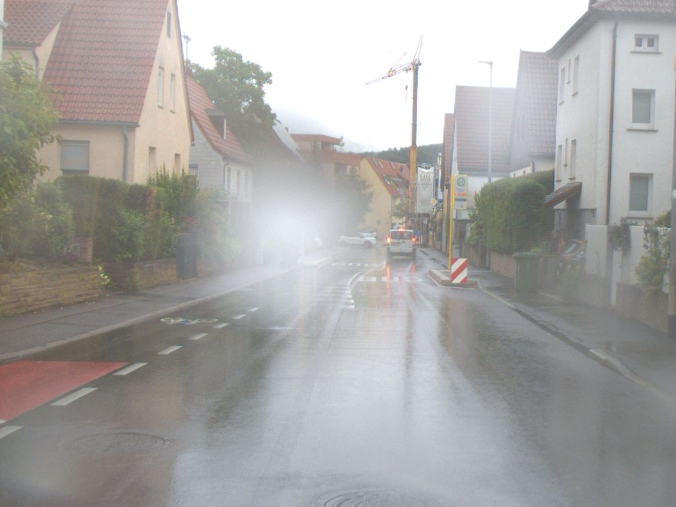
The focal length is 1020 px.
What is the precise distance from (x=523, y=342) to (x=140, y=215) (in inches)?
489

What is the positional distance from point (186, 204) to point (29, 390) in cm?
2366

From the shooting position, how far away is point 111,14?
35.1m

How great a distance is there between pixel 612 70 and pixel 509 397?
33.5 feet

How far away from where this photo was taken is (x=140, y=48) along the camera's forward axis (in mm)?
34061

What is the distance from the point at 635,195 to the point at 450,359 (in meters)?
7.66

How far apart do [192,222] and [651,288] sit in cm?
2105

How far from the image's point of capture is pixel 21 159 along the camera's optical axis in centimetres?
1708

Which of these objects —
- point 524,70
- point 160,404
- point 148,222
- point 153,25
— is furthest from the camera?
point 524,70

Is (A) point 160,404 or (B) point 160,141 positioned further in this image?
(B) point 160,141

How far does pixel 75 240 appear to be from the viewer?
23.3 meters

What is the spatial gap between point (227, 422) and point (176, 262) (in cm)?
2116

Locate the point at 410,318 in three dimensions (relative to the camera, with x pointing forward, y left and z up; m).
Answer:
(31.56, -2.26, -1.92)

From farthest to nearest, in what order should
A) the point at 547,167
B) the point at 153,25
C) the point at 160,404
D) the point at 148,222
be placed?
the point at 547,167 → the point at 153,25 → the point at 148,222 → the point at 160,404

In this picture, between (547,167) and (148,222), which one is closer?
(148,222)

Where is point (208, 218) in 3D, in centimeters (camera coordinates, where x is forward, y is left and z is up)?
(3493, 436, 112)

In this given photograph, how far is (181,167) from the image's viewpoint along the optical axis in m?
39.0

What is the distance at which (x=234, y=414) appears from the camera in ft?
28.3

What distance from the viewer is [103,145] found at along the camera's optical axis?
32.3m

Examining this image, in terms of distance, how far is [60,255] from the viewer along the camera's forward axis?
21248 millimetres

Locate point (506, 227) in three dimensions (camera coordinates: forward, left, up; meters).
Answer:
(34.72, -5.83, 0.87)

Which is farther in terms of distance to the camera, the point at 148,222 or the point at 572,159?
the point at 572,159

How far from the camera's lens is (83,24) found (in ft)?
114
